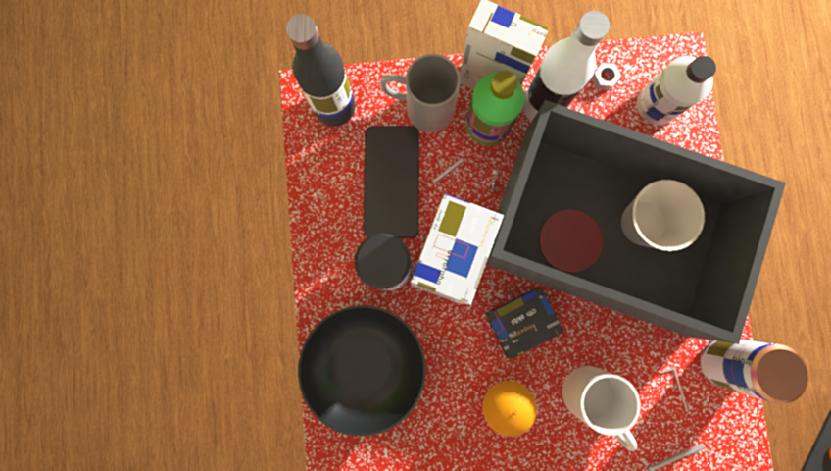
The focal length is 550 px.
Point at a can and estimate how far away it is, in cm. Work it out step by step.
Position in the image: (383, 262)
Endpoints: (383, 234), (383, 289)
Span in pixels = 289 − 234 = 55 px
Physical span ≈ 6.5 cm
Distance from the camera = focal length × physical span / span in pixels = 550 × 6.5 / 55 = 65.0 cm
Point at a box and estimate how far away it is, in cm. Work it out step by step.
Position in the image: (499, 44)
Endpoints: (466, 39), (530, 66)
Span in pixels = √((530 − 466)² + (66 − 39)²) = 69 px
Physical span ≈ 8.2 cm
Distance from the camera = focal length × physical span / span in pixels = 550 × 8.2 / 69 = 65.4 cm
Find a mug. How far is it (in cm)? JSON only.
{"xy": [603, 402], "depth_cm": 74.2}
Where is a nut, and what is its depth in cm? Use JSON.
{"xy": [611, 72], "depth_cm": 78.9}
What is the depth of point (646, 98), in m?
0.760
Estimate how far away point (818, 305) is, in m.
1.653
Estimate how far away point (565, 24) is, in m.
1.756
